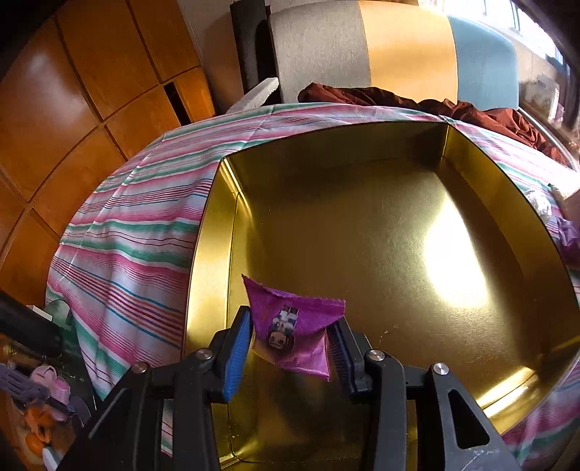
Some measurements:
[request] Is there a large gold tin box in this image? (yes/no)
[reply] Yes
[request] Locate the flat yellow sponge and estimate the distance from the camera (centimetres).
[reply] Can't see any flat yellow sponge
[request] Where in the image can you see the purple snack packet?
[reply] x=294, y=326
